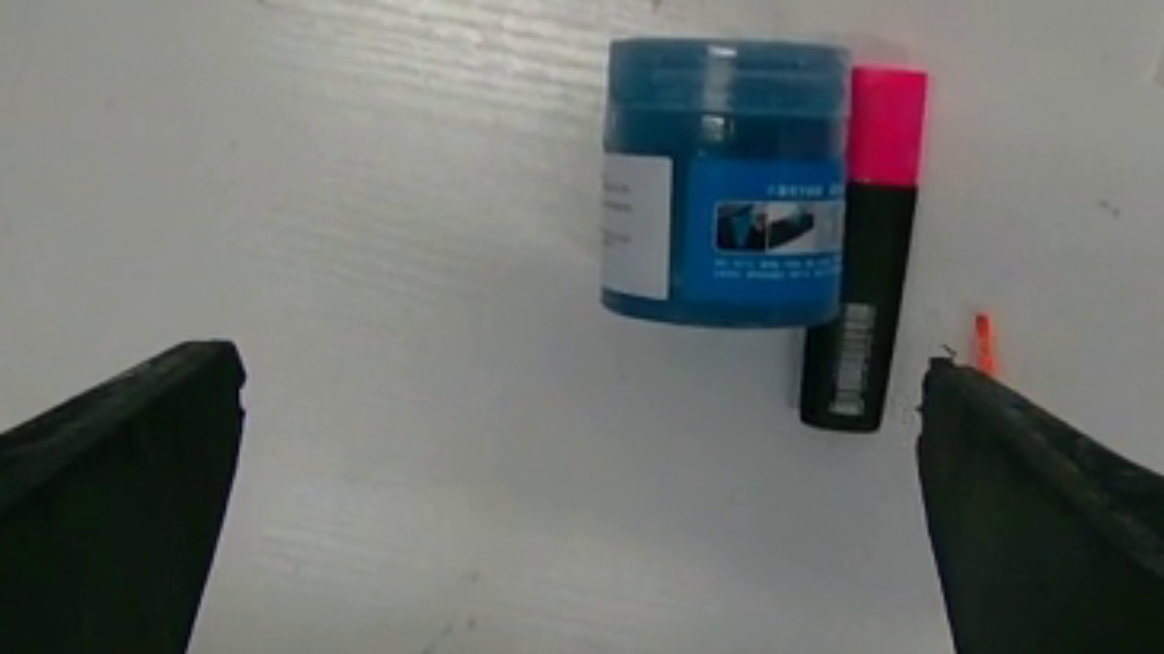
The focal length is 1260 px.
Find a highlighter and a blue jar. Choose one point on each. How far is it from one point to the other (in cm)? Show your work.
Highlighter: pixel (846, 374), depth ≈ 35.9 cm
Blue jar: pixel (725, 135), depth ≈ 30.4 cm
Offset in the image plane ≈ 7.5 cm
Depth offset = 35.9 - 30.4 = 5.5 cm
Distance = sqrt(offset in the image plane^2 + depth offset^2) = sqrt(7.5^2 + 5.5^2) = 9.3 cm
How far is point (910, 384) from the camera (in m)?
0.371
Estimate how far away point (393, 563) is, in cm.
38.3
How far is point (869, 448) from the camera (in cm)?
37.4
